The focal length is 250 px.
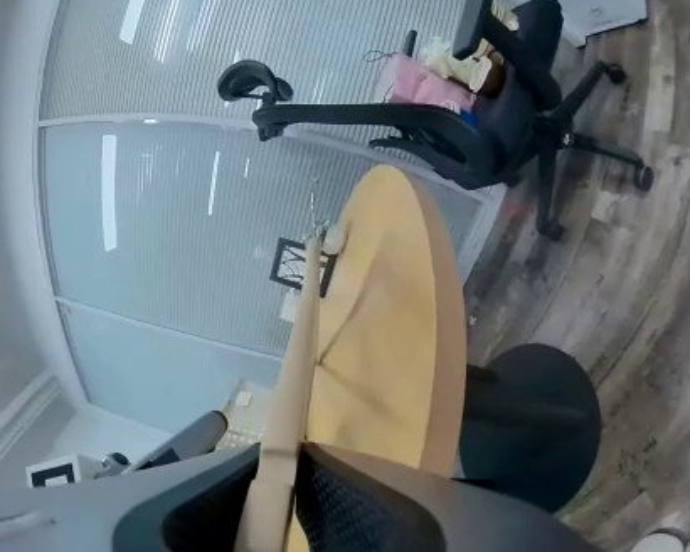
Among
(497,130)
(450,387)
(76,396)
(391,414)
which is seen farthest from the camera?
(76,396)

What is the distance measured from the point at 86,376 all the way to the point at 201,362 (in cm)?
114.3

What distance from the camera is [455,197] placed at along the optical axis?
1.090m

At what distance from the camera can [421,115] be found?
54.3cm

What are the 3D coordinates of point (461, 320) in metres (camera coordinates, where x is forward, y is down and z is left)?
(0.151, 0.025, -0.071)

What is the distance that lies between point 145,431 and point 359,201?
2.354 meters

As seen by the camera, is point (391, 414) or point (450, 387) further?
point (391, 414)

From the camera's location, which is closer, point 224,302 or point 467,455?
point 467,455

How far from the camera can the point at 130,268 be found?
3.341 feet

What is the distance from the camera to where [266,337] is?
4.042ft

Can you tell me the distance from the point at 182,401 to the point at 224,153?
154.6 cm

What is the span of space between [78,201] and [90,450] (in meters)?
1.953

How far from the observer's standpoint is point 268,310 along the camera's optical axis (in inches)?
46.48

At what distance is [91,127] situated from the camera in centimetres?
76.5

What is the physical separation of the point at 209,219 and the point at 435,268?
1079 millimetres

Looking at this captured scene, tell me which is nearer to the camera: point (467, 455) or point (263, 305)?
point (467, 455)

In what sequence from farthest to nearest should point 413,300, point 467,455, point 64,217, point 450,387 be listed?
point 64,217, point 467,455, point 413,300, point 450,387

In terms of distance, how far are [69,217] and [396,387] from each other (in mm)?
1661

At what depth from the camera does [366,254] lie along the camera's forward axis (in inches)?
13.46

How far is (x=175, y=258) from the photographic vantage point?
40.91 inches

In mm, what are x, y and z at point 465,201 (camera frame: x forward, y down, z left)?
(1098, -330, -522)

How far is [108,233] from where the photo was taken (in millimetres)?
942

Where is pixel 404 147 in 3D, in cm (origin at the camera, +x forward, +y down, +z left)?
(73.2, -37.3, -17.9)
